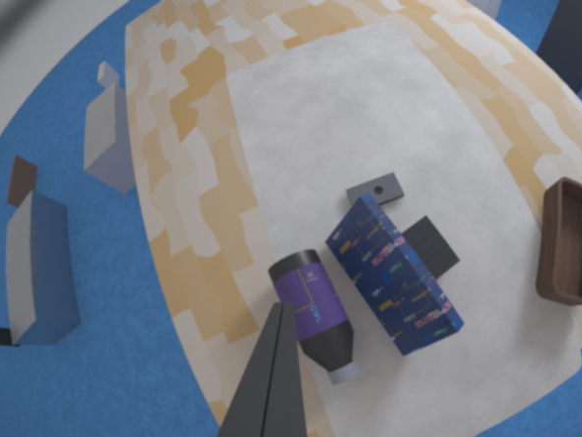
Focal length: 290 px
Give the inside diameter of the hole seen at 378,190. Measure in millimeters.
roughly 10 mm
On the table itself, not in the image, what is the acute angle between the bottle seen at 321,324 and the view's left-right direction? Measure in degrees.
roughly 67°
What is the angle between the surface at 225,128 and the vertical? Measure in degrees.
roughly 90°
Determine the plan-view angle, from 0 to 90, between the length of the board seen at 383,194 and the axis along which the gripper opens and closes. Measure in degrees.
roughly 18°
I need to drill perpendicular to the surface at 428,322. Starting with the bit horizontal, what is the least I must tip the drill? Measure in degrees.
roughly 40°
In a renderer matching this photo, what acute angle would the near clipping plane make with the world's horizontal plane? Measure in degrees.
roughly 24°
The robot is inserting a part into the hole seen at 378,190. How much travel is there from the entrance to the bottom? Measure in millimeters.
roughly 6 mm
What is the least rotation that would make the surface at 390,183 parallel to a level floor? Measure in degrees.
roughly 0°
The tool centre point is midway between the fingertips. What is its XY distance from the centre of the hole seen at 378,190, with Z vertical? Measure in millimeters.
roughly 143 mm
